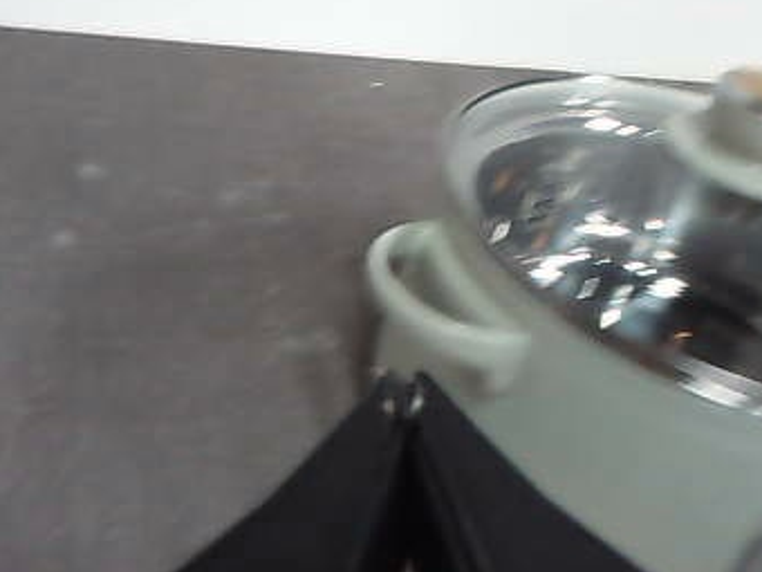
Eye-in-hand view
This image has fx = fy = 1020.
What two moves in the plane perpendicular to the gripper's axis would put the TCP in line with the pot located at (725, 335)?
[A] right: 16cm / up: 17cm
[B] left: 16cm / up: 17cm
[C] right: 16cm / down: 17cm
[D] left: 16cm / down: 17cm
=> [C] right: 16cm / down: 17cm
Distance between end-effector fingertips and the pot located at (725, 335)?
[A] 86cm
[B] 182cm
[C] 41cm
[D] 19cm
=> [C] 41cm
